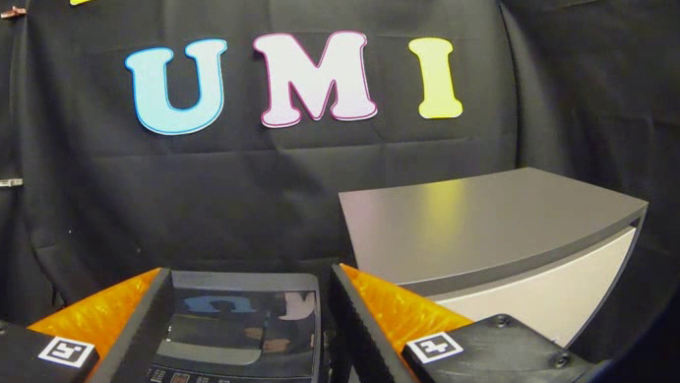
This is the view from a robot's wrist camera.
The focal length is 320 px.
Q1. How far is the spot at pixel [260, 151] from me, looking through this camera?
A1. 88.1 centimetres from the camera.

Q2. Estimate depth: the spot at pixel [101, 196].
A2. 79.5 centimetres from the camera.

Q3. distance camera the spot at pixel [183, 170]
A3. Maybe 84.2 centimetres.

Q4. From the viewpoint of this shot, is the spot at pixel [388, 159] under 130 centimetres away? Yes or no?
A4. yes

Q5. What's the depth to the spot at pixel [265, 169]?
A5. 89.5 centimetres from the camera.

Q6. Next, the distance between the spot at pixel [101, 196] and the spot at pixel [183, 170].
A6. Best guess: 29.7 centimetres.

